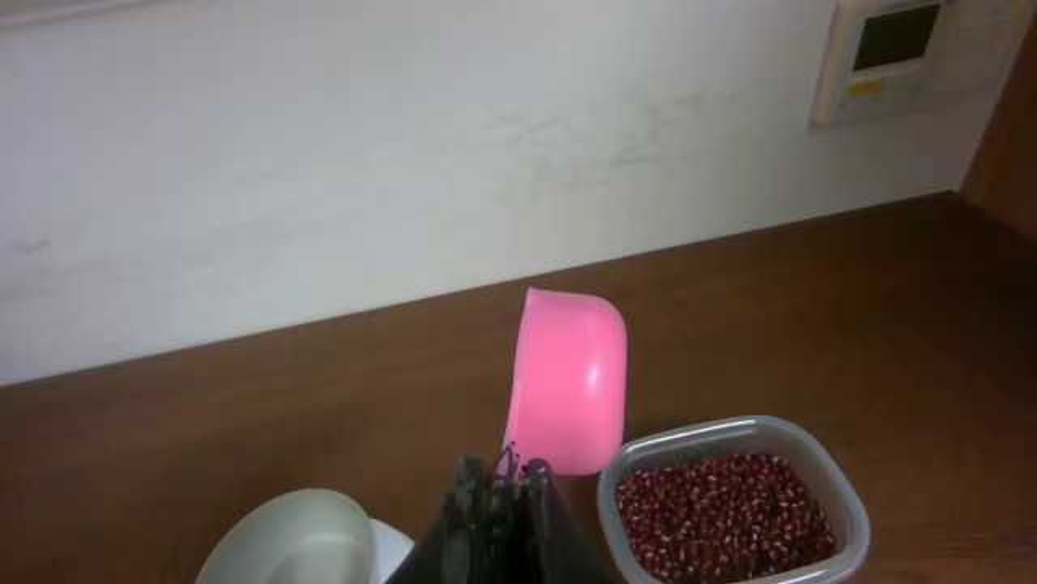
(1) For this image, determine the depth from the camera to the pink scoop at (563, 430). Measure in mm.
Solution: Depth: 108 millimeters.
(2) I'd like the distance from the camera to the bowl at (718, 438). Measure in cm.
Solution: The depth is 39.2 centimeters.
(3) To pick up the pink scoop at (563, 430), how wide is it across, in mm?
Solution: 24 millimeters wide.
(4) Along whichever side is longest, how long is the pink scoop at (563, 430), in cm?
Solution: Around 3.9 centimeters, longest side.
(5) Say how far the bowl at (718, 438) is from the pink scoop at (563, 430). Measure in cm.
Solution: It's about 32.8 centimeters.
